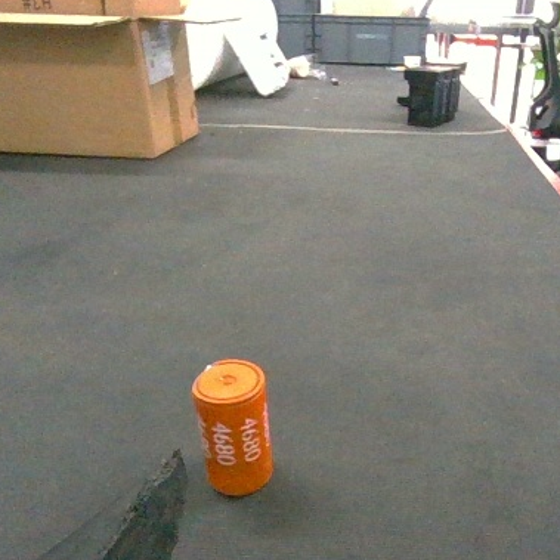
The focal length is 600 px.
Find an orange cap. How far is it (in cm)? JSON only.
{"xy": [231, 427], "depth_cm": 35.9}
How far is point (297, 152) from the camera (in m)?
1.241
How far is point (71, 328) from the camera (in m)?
0.586
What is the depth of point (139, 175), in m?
1.061
